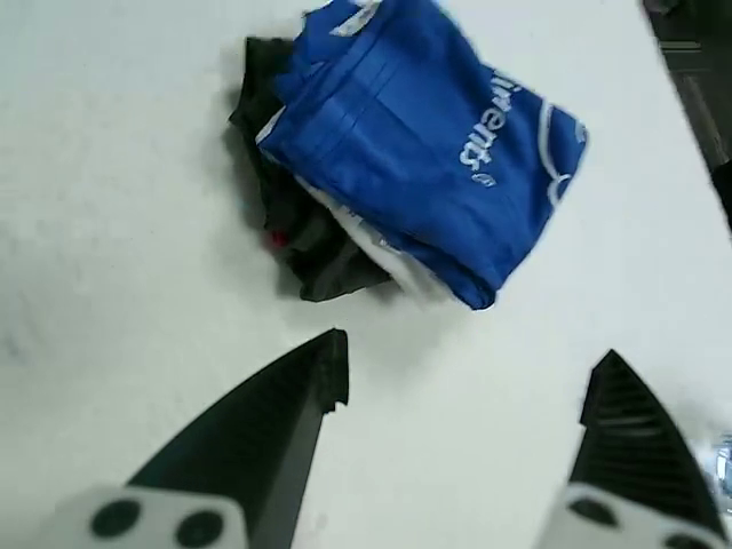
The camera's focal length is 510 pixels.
How distant is the blue shirt at pixel column 429, row 149 from the spot at pixel column 429, row 196?
Answer: 1.3 in
is the spot at pixel column 653, row 523 behind the dark shirt at pixel column 286, row 219 depth-wise
Answer: no
What's the camera depth reading for the blue shirt at pixel column 429, row 149?
Answer: 11.3 in
From the camera, how far is the spot at pixel column 22, row 321?
Answer: 11.1 in
Find the real distance, not the image one, between the dark shirt at pixel column 286, row 219 and the spot at pixel column 22, row 321.
Answer: 6.0 in
Find the depth of the spot at pixel column 715, row 302.
Answer: 16.2 in
Has the spot at pixel column 384, row 341 got more than 32 in of space between it and the camera?
Answer: no
